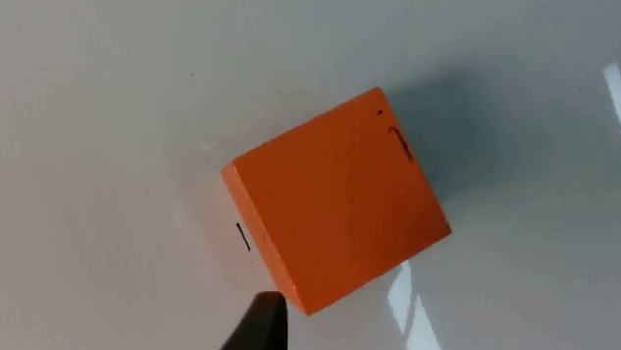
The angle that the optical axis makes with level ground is 78 deg.
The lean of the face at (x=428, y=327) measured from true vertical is 90 deg.
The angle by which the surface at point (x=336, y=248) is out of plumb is 87 deg.
